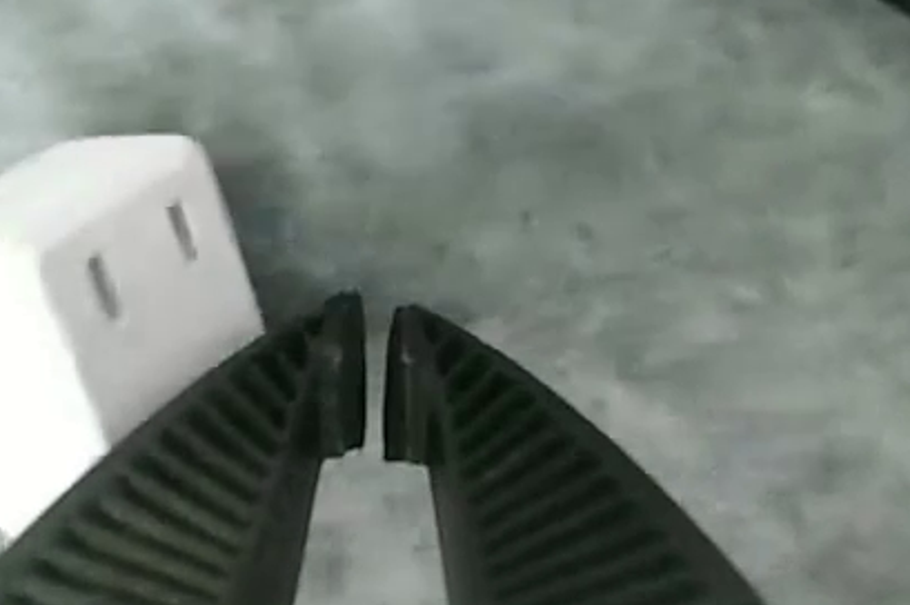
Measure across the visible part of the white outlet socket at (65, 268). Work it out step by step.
Actual size ≈ 3.0 cm
Edge pixels: (15, 167), (142, 422)
Apparent size = √((142 - 15)² + (422 - 167)²) = 285 px
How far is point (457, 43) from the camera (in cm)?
11.7
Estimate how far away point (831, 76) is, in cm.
11.8
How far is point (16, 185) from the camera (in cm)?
10.3
